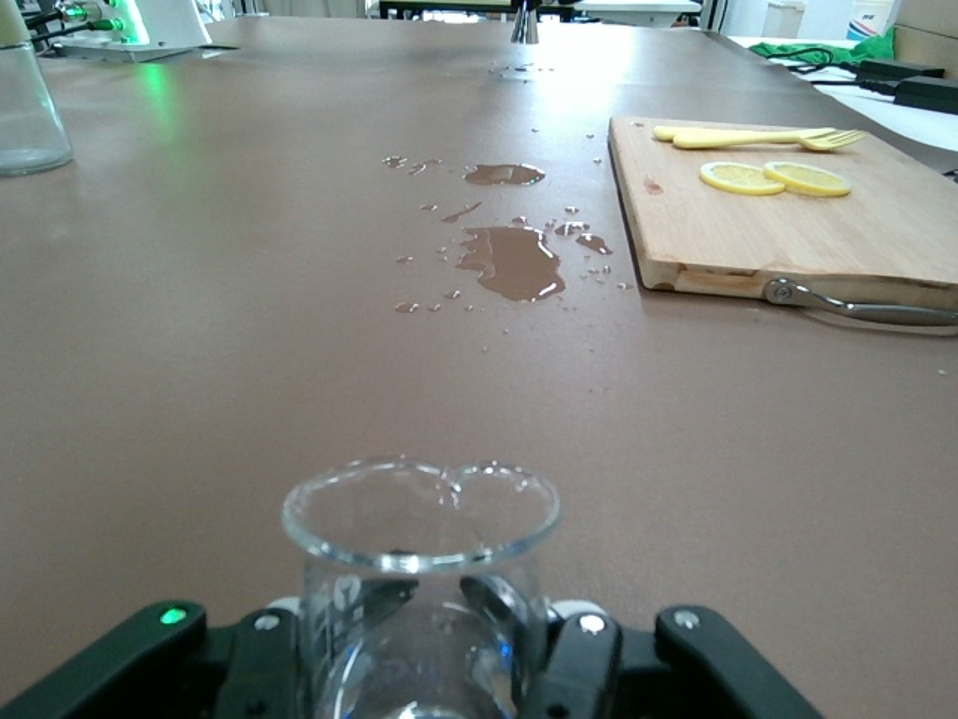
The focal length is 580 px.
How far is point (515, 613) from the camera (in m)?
0.118
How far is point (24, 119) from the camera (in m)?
0.434
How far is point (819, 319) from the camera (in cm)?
28.4
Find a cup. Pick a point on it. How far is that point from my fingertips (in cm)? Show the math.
Where the fingertips would meet: at (444, 573), depth ≈ 16.4 cm
Cup: at (424, 617), depth ≈ 13.0 cm
Forward = object depth − fingertip depth = 13.0 − 16.4 = -3.4 cm
Right of the fingertips ≈ -0.2 cm
Down from the fingertips ≈ -0.2 cm
Straight-line distance = √(forward² + right² + down²) = √((-3.4)² + (-0.2)² + (-0.2)²) = 3.4 cm
